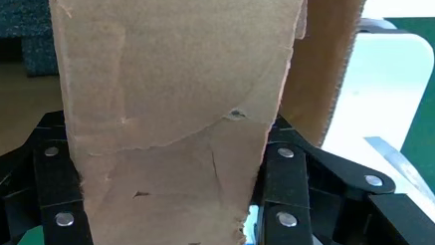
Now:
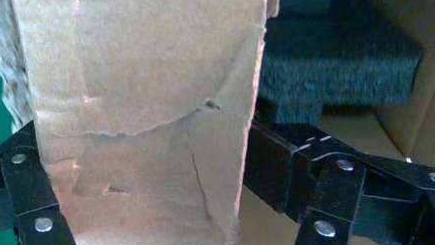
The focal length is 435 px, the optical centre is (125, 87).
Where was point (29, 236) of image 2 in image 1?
on the gripper
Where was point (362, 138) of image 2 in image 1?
hidden
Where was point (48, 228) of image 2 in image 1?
on the gripper
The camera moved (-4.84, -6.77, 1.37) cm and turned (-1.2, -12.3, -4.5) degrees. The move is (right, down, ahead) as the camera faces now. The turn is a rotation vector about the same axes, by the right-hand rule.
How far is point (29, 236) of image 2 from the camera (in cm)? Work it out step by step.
Match in image 1: it moves with the camera, so can't triangulate
Estimated depth ≈ 9.0 cm
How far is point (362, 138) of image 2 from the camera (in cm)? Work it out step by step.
Match in image 1: hidden, so can't triangulate
Estimated depth ≈ 37.4 cm
